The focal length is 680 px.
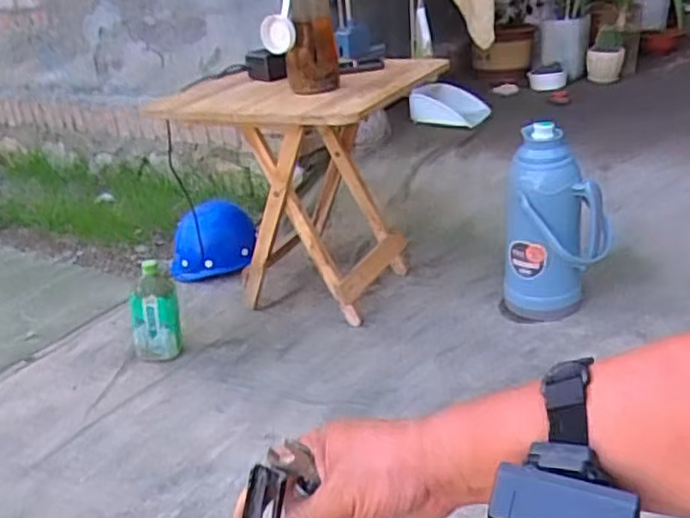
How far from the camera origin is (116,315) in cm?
158.1

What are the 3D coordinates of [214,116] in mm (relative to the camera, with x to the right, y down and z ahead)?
(-237, -260, 1235)

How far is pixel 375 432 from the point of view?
41.7cm

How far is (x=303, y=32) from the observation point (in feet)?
4.218

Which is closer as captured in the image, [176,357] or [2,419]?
[2,419]

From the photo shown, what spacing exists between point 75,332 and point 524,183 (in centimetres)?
103.0

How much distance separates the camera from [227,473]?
1.089 metres

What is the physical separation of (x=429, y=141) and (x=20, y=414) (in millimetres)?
1375

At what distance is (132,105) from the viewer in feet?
7.747

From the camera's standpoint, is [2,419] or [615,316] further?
[615,316]

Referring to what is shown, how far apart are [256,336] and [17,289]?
75.0cm

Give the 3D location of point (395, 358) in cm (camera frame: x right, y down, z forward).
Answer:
(10.2, 20.2, 136.9)

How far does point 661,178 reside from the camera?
171.2 centimetres

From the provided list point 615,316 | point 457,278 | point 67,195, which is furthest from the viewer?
point 67,195

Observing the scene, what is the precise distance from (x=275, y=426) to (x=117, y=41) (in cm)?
164.3

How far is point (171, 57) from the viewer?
222.9 cm

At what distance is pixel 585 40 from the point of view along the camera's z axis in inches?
100.80

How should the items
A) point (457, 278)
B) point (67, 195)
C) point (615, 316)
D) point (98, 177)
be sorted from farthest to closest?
point (98, 177) → point (67, 195) → point (457, 278) → point (615, 316)

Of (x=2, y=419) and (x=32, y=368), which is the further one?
(x=32, y=368)

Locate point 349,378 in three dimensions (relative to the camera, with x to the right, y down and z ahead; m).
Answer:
(0.008, 0.234, 1.330)

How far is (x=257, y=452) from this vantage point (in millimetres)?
1151

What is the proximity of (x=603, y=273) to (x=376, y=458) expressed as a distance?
46.11 inches

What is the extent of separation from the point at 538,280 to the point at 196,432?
0.736 m
